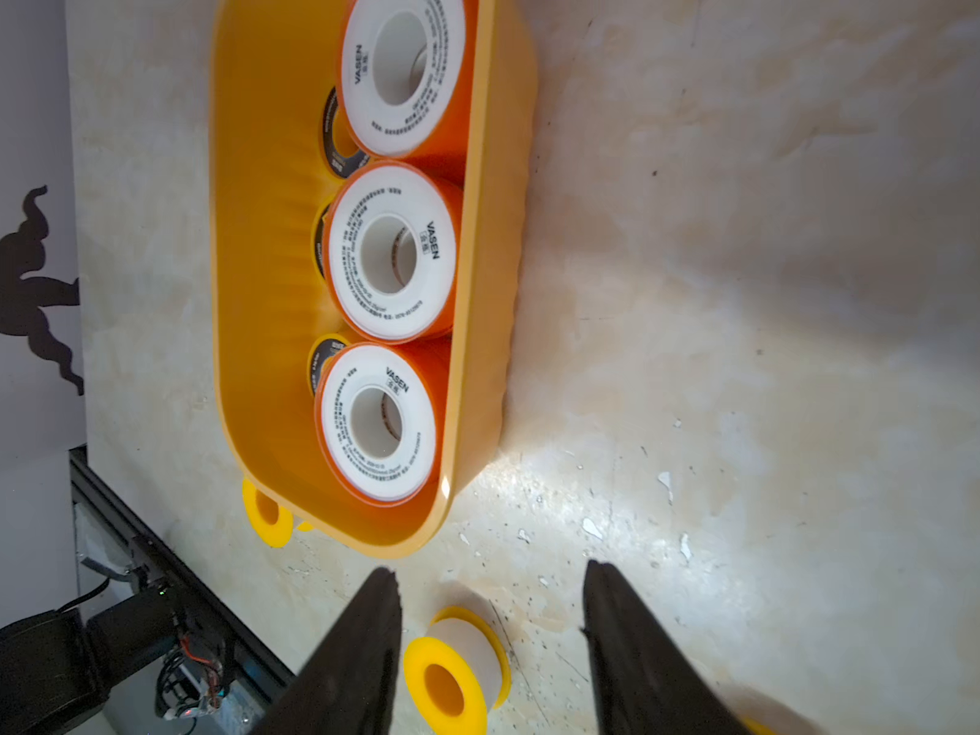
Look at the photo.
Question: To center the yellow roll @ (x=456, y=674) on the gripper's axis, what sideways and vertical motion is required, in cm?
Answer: 2.1 left / 15.1 down

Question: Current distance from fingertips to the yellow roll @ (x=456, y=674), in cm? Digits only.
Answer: 16.5

